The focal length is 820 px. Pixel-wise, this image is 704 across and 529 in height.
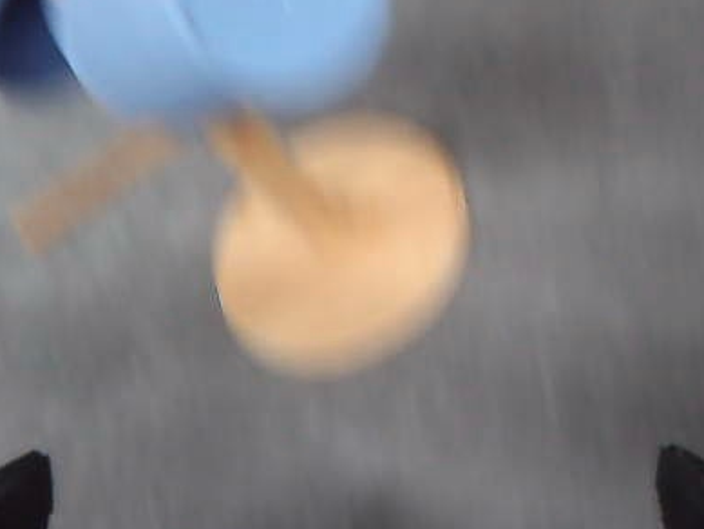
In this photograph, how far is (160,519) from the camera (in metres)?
0.412

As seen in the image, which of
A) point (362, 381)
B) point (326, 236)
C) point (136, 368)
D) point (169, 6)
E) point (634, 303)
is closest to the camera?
point (169, 6)

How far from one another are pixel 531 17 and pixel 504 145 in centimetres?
8.6

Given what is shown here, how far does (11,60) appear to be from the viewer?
1.076 feet

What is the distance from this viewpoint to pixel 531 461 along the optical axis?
347 mm

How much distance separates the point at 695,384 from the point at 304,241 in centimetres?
20.6

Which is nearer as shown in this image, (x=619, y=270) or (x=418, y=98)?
(x=619, y=270)

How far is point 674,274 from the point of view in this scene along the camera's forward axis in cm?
35.9

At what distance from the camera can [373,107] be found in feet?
1.575

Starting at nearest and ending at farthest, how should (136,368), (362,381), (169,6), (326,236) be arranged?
(169,6)
(362,381)
(326,236)
(136,368)

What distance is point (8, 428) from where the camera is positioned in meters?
0.485

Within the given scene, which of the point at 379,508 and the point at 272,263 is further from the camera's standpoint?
the point at 272,263

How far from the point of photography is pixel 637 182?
387mm

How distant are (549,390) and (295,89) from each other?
0.195m

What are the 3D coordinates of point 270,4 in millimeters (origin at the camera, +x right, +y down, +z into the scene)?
(-22, -69, 218)

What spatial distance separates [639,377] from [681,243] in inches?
2.56

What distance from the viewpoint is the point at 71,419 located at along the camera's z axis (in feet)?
1.536

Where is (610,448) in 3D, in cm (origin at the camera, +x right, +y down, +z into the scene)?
(10.7, 7.6, 33.6)

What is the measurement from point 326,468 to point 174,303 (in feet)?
0.486

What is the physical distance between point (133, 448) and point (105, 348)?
7.1 cm

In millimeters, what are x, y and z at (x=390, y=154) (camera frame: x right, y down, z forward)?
(21, -59, 444)

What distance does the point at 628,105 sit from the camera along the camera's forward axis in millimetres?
409

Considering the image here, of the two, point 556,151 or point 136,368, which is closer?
point 556,151
